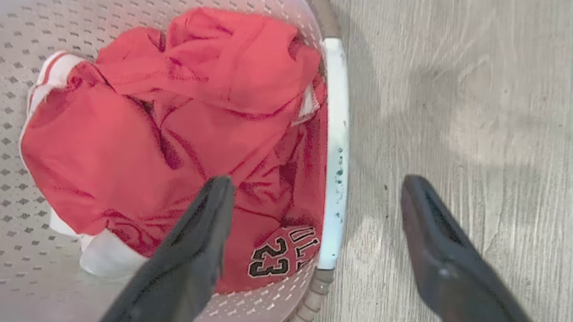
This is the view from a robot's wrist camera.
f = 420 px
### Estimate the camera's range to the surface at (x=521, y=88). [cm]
32.6 cm

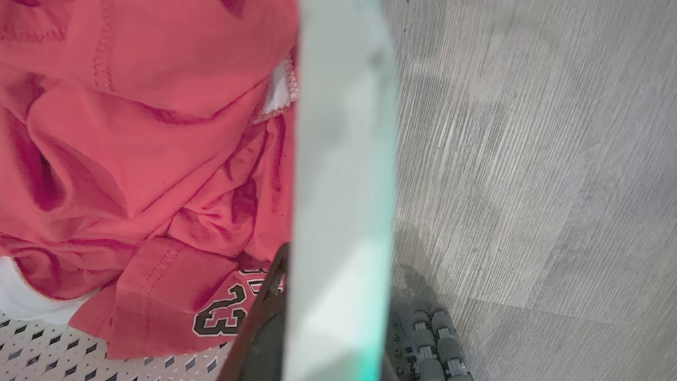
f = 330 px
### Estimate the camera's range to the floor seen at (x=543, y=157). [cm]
38.2 cm

